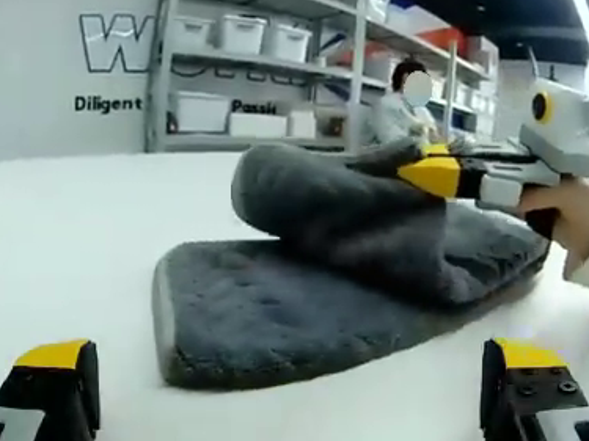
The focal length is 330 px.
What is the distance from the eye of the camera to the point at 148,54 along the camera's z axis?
2127 millimetres

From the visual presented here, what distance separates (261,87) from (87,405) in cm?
294.9

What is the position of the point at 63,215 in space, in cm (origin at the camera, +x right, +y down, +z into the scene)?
(-27.6, -0.1, 33.0)

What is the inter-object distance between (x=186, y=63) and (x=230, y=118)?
2.105 ft

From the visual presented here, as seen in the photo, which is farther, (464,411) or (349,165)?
(349,165)

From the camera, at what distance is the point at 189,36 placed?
1.858 m

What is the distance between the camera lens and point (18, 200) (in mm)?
360

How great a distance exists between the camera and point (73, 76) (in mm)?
1851

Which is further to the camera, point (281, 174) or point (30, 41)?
point (30, 41)

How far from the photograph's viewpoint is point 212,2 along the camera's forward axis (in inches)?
86.78

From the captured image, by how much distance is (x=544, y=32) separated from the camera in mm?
3526

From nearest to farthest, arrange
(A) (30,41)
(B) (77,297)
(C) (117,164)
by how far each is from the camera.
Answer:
(B) (77,297) → (C) (117,164) → (A) (30,41)

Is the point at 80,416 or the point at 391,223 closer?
the point at 80,416

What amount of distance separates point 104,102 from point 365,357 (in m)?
2.564

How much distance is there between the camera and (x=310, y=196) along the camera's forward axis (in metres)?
0.240

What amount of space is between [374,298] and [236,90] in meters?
2.731

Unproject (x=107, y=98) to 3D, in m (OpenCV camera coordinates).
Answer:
(-1.388, -0.890, 2.072)

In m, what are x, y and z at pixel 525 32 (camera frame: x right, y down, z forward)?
(3.733, -2.920, 3.730)

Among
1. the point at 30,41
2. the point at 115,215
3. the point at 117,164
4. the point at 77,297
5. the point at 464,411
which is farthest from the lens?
the point at 30,41

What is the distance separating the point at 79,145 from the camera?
80.96 inches

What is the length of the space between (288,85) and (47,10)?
86.76 inches

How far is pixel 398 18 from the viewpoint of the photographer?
2.701 meters

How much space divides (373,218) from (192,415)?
6.81 inches
